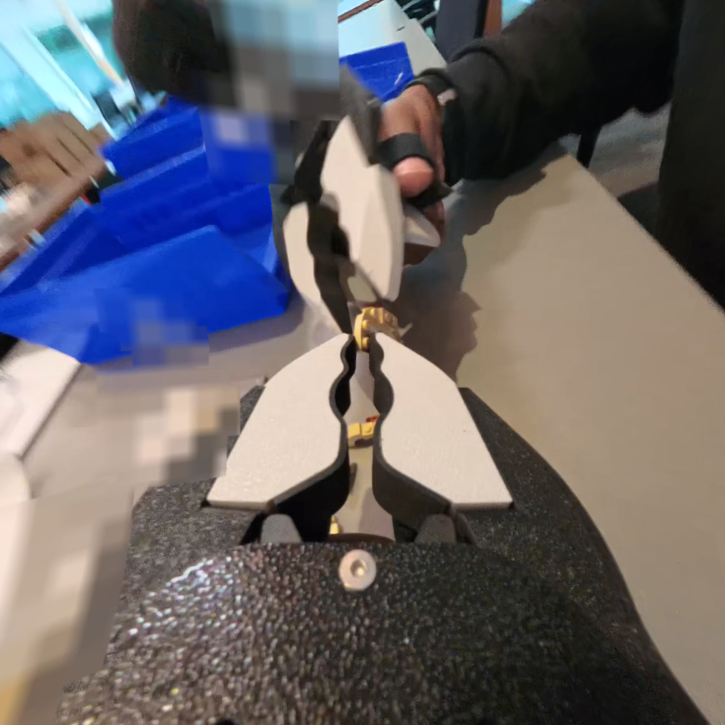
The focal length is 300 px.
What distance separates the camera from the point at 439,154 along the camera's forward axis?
0.218m

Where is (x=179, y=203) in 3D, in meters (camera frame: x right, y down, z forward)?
(-0.237, -0.206, 0.394)

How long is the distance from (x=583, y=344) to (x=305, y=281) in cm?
17.2

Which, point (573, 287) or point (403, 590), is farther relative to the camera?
point (573, 287)

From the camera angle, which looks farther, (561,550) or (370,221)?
(370,221)

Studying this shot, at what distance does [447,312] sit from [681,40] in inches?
8.65

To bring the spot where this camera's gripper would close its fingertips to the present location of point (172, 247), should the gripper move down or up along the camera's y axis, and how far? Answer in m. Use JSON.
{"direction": "up", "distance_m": 0.073}

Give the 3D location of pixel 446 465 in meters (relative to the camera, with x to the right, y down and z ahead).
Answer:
(0.020, 0.024, 0.071)

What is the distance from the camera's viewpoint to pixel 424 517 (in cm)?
6.7

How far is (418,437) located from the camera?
0.255 ft

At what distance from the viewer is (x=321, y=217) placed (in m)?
0.172

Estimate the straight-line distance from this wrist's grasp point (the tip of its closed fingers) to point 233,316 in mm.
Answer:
200

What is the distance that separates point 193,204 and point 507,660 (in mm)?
493

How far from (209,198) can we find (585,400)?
17.83 inches

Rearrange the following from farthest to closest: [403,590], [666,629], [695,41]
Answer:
1. [695,41]
2. [666,629]
3. [403,590]

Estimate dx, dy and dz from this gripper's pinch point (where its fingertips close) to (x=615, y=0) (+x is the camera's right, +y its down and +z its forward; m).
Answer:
(0.197, -0.270, 0.093)

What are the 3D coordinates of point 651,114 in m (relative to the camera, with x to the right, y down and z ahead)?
(0.291, -0.250, 0.306)

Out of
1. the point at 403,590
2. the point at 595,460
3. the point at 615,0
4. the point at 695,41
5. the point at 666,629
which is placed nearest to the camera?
the point at 403,590

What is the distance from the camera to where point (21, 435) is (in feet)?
1.037

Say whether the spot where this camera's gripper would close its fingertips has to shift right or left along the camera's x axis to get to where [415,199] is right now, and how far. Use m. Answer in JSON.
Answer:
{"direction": "right", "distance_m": 0.029}

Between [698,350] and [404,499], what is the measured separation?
0.665ft

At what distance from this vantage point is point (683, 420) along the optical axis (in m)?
0.151

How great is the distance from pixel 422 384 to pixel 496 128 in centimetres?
27.8

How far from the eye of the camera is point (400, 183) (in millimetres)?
149

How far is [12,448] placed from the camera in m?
0.308

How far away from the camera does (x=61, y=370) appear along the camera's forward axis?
1.207ft

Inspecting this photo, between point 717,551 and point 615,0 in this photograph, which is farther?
point 615,0
